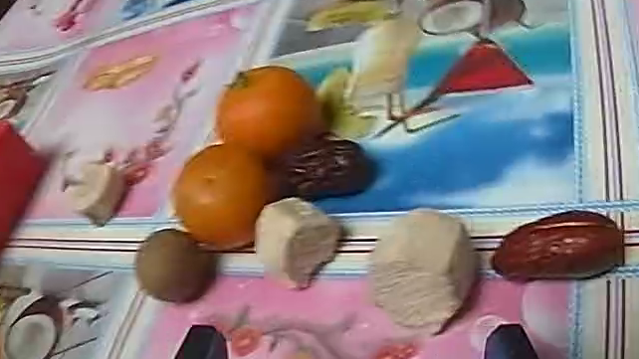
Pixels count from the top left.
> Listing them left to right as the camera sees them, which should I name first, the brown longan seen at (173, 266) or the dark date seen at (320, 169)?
the brown longan
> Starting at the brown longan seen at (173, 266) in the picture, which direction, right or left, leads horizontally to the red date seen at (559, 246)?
right
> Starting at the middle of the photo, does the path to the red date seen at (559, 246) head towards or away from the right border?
towards
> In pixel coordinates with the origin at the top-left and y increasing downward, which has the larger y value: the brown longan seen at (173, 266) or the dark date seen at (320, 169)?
the brown longan
